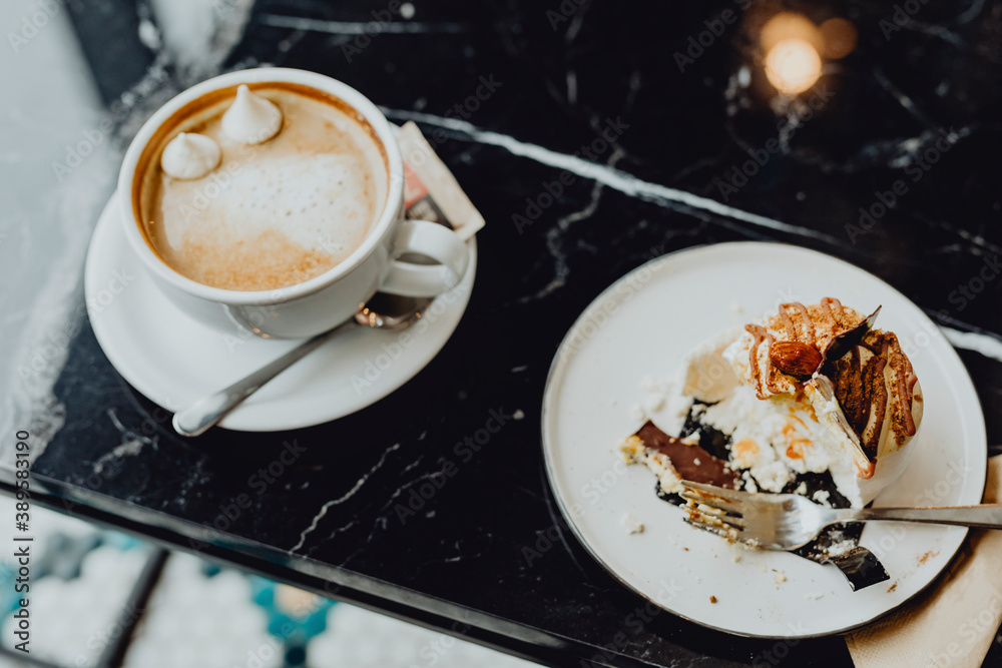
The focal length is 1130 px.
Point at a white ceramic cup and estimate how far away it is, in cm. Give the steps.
Location: (331, 284)
Endpoints: (117, 194), (463, 272)
Span in pixels = √((463 - 117)² + (272 - 194)²) = 355 px
True span ≈ 13.3 cm
Distance from the camera = focal length × true span / span in pixels = 1130 × 13.3 / 355 = 42.3 cm
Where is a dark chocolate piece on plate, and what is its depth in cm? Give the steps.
Location: (688, 459)
Endpoints: (639, 431), (736, 486)
Span in pixels = √((736 - 639)² + (486 - 431)²) = 112 px
True span ≈ 4.4 cm
Distance from the camera = focal length × true span / span in pixels = 1130 × 4.4 / 112 = 44.4 cm
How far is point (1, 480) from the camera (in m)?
0.469
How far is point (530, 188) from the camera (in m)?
0.510
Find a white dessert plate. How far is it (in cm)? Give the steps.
Location: (704, 558)
Endpoints: (557, 357), (960, 540)
Span in pixels = √((960 - 557)² + (540 - 357)²) = 443 px
True span ≈ 17.4 cm
Distance from the camera = focal length × true span / span in pixels = 1130 × 17.4 / 443 = 44.4 cm
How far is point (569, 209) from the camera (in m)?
0.506
